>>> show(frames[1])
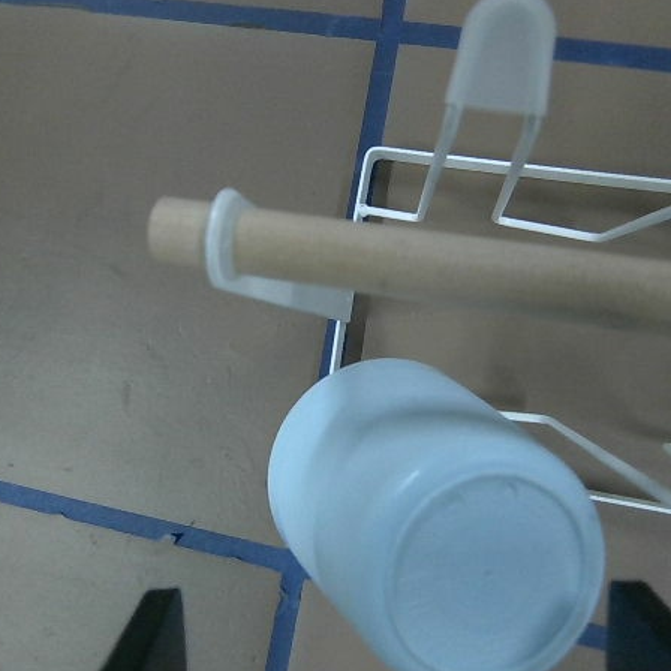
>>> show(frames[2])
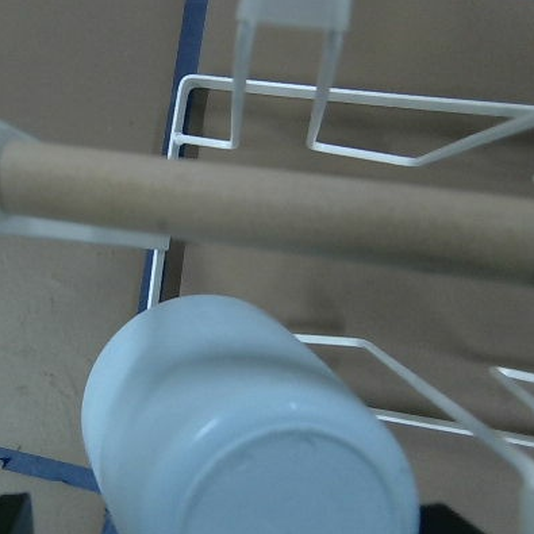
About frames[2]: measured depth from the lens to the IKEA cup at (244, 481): 11.4 centimetres
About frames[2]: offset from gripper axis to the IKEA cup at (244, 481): right: 0.1 centimetres and up: 2.6 centimetres
